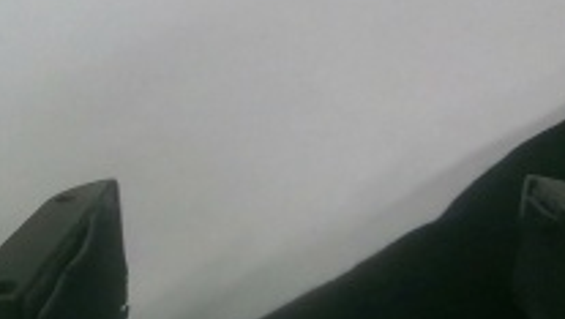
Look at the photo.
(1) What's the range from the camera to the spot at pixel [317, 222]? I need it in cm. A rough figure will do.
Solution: approximately 14 cm
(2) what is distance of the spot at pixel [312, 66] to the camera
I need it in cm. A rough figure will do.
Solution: approximately 16 cm
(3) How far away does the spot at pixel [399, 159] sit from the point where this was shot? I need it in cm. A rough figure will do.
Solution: approximately 15 cm
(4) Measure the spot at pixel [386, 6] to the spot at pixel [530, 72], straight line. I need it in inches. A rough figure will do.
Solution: approximately 2 in
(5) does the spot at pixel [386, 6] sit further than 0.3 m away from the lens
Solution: no
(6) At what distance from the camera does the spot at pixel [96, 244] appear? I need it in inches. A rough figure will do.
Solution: approximately 3 in
